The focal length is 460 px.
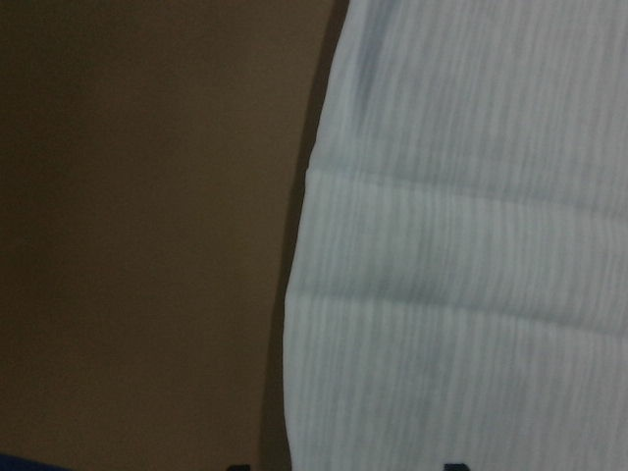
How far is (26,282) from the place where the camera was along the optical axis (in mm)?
162

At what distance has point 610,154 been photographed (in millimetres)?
169

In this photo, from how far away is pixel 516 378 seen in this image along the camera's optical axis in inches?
6.48

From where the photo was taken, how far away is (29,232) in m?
0.162

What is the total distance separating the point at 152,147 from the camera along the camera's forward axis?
6.47 inches

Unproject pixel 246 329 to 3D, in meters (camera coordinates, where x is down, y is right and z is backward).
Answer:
(0.033, -0.024, -0.164)

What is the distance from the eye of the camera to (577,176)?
16.8 cm

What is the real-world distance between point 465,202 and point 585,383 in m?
0.079

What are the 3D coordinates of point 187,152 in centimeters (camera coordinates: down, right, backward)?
(-3.1, -4.6, -16.5)

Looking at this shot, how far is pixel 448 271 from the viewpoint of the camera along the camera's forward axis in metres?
0.164

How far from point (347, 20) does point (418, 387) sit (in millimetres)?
134

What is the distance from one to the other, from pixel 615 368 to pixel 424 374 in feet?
0.232

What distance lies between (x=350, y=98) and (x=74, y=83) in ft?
0.327

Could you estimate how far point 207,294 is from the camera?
0.537 feet

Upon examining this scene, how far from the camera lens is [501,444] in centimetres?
16.3

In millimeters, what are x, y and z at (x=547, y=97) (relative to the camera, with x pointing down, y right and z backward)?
(-52, 86, -168)

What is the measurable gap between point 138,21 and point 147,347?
0.118 meters

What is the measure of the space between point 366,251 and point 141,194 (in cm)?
8.3
